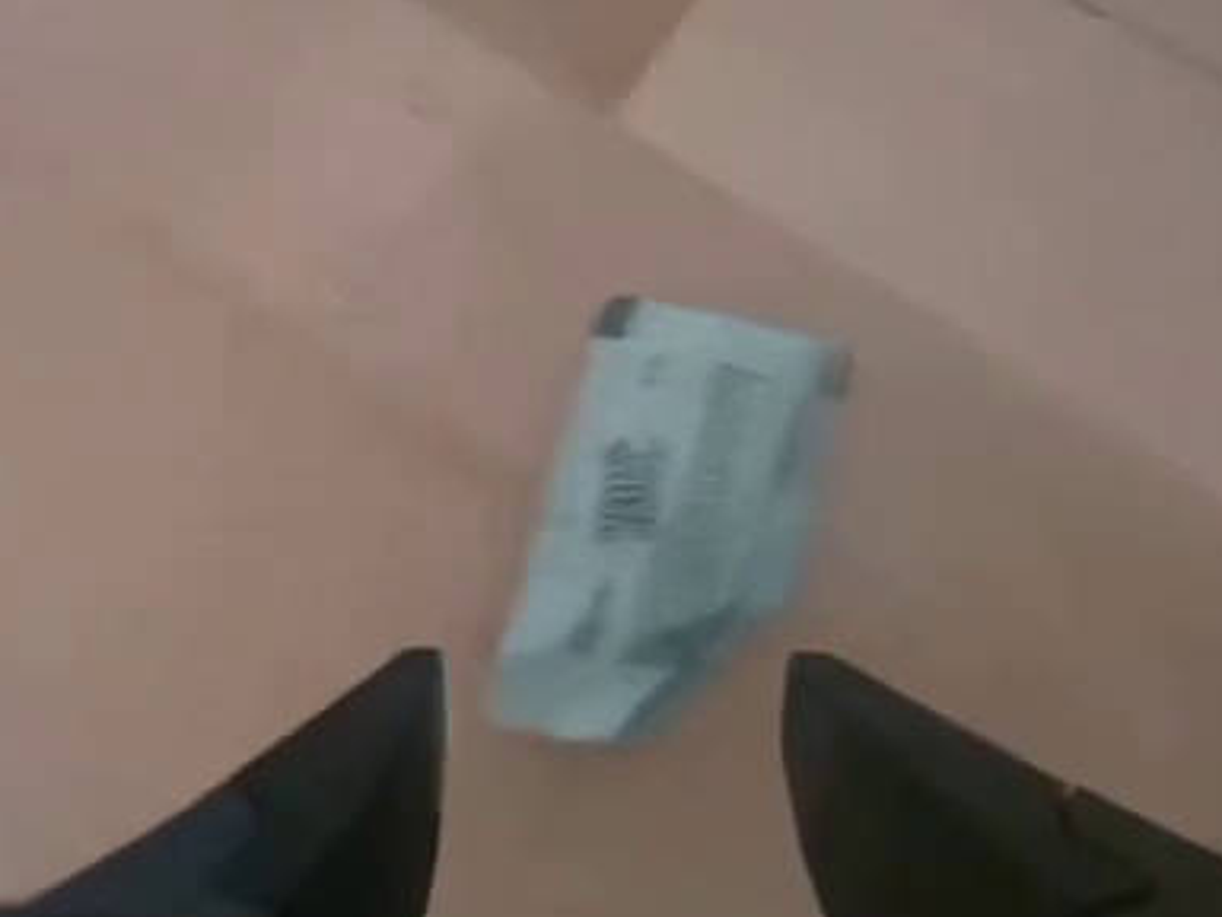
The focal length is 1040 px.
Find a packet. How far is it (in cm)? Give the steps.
Position in the image: (663, 520)
Edge pixels: (613, 739), (735, 316)
Apparent size = √((735 - 613)² + (739 - 316)²) = 440 px
True size ≈ 6.0 cm
Distance from the camera = focal length · true size / apparent size = 1040 · 6.0 / 440 = 14.2 cm
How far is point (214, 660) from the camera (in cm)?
15.4
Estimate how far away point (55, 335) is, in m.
0.159
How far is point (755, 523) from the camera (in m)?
0.139
